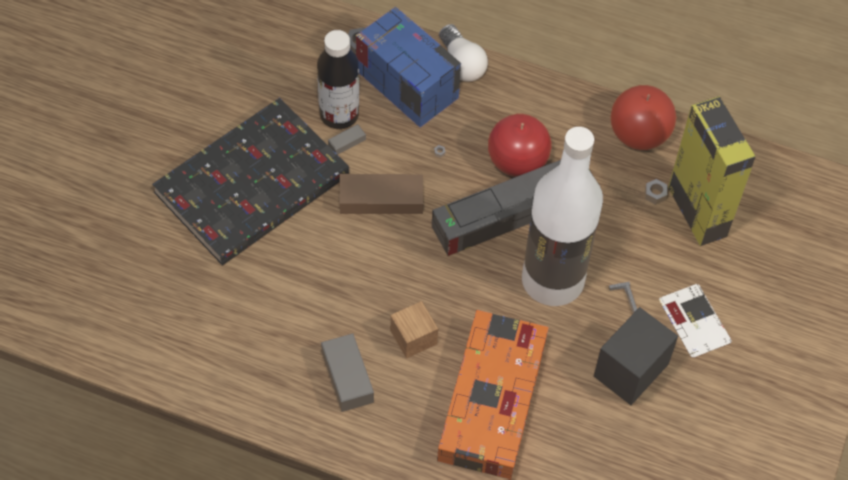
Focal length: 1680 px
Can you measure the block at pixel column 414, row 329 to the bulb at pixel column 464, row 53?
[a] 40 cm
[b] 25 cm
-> [a] 40 cm
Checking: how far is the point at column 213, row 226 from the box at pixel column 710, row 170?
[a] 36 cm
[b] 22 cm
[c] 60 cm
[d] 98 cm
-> [c] 60 cm
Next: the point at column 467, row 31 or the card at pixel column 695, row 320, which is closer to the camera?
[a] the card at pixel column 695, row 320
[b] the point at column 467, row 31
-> [a] the card at pixel column 695, row 320
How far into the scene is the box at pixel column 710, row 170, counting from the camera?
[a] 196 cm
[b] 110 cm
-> [a] 196 cm
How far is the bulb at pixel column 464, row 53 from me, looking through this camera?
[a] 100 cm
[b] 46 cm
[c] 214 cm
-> [c] 214 cm
